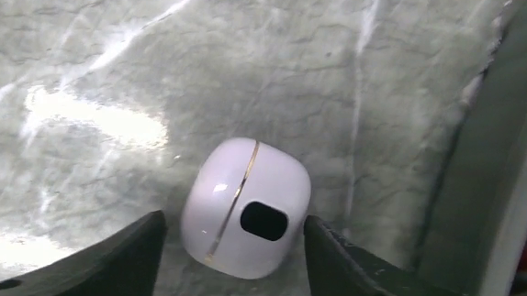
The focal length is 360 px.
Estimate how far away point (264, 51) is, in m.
0.147
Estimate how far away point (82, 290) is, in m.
0.077
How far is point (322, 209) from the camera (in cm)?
15.9
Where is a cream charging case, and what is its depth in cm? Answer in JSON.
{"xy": [243, 215], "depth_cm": 12.8}
